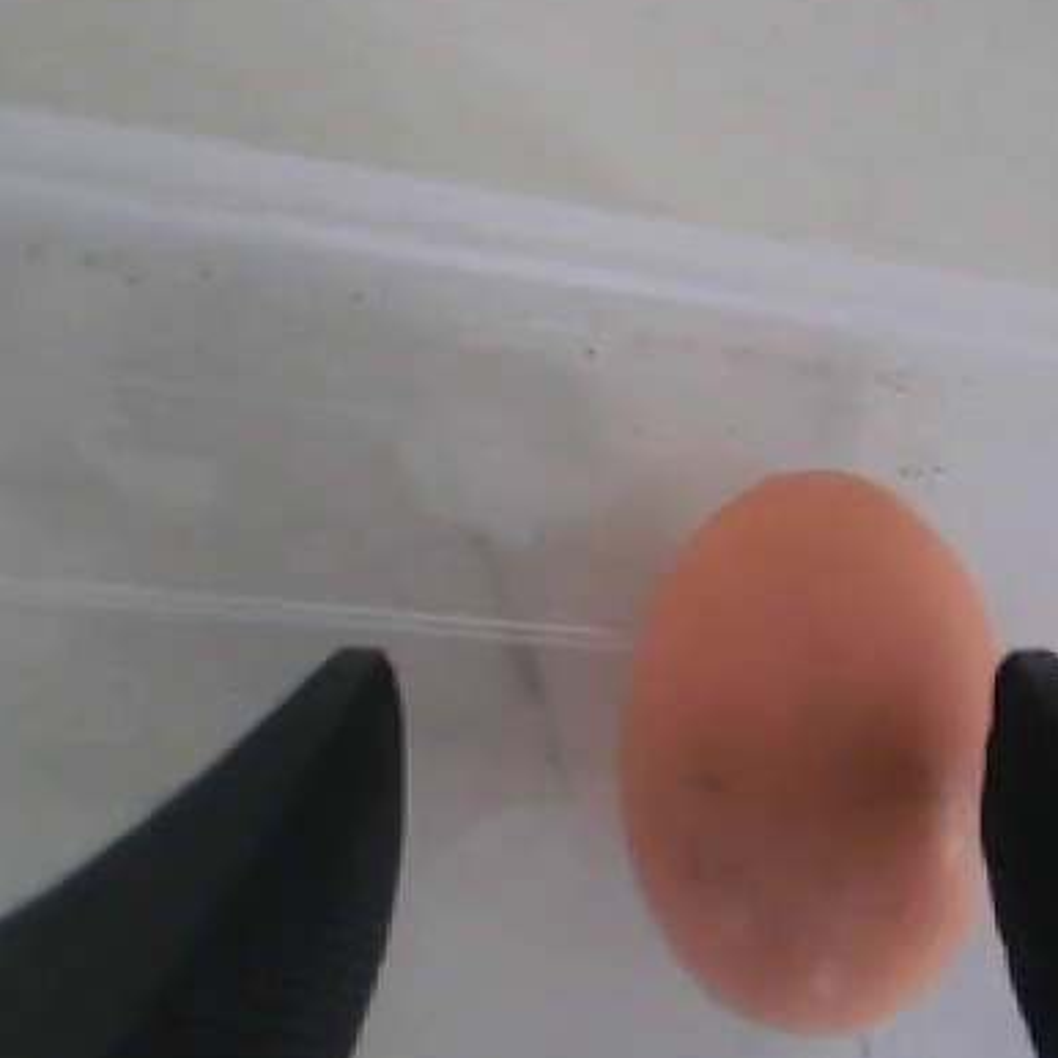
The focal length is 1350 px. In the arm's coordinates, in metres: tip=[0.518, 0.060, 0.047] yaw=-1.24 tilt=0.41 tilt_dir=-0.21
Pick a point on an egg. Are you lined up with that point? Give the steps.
Egg: pixel (807, 744)
Where the gripper would land: (680, 707)
Error right in the picture: about 0.012 m
Error up in the picture: about -0.003 m
Picture right, in the arm's axes = (cos(yaw), sin(yaw)) = (cos(-1.24), sin(-1.24)) = (0.325, -0.946)
Picture up, in the arm's axes = (-sin(yaw), cos(yaw)) = (0.946, 0.325)
Move = error right * picture right + error up * picture up = 0.012 * (0.325, -0.946) + (-0.003) * (0.946, 0.325) = (0.001, -0.012) m
New position = tip + move = (0.518, 0.060) + (0.001, -0.012) = (0.519, 0.048) m
Length of the move = sqrt(0.001^2 + (-0.012)^2) = 0.012 m
Lined up (within 0.02 m)? 0.012 < 0.02, so yes
